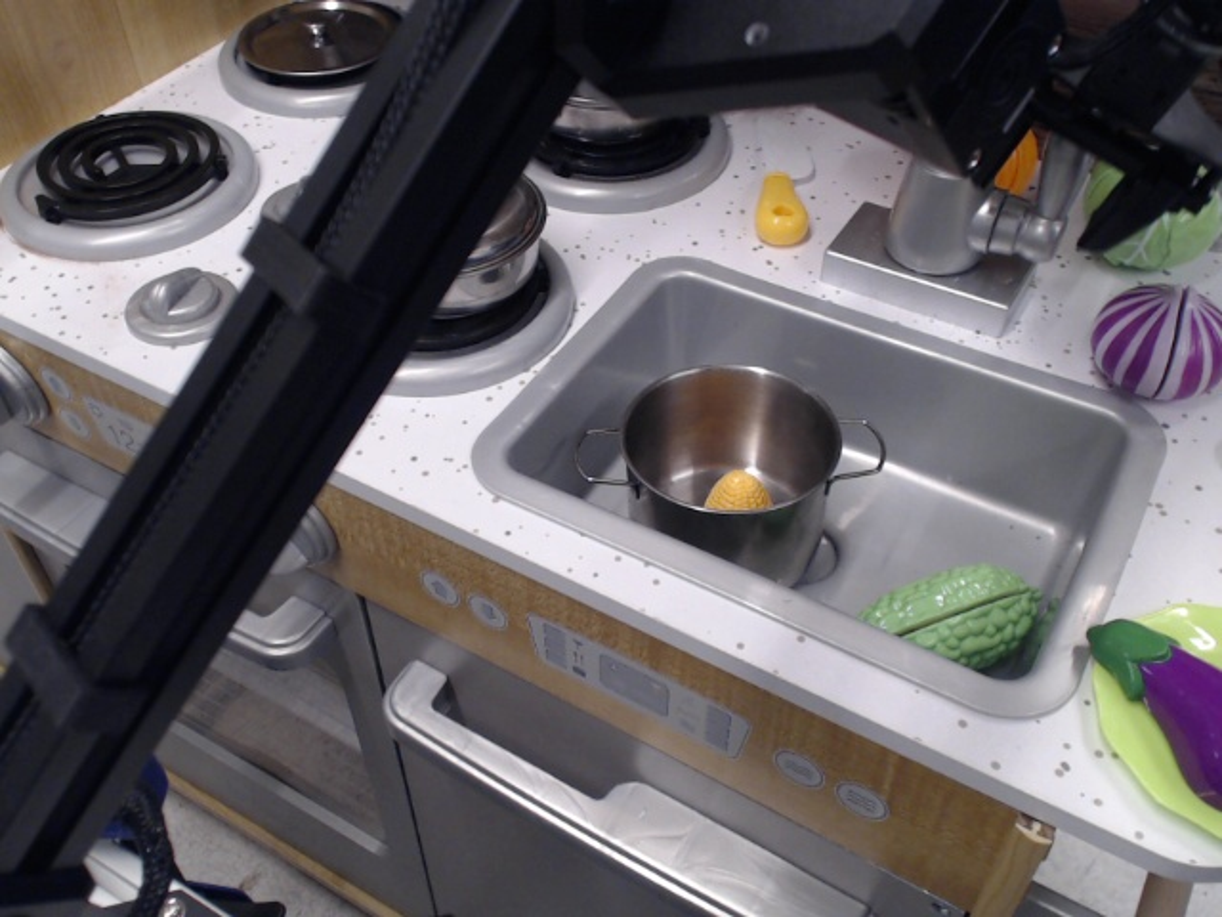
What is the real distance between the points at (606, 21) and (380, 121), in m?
0.037
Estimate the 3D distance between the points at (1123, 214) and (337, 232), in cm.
39.3
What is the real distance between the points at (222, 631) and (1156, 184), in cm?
40.6
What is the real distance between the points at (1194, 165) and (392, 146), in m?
0.389
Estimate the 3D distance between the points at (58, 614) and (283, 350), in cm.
5.9
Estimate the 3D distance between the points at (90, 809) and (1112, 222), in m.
0.437
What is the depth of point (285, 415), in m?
0.177
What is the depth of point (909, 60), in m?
0.162
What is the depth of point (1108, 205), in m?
0.498
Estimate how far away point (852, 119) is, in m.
0.210
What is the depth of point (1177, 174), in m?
0.454
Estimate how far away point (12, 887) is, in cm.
18.8
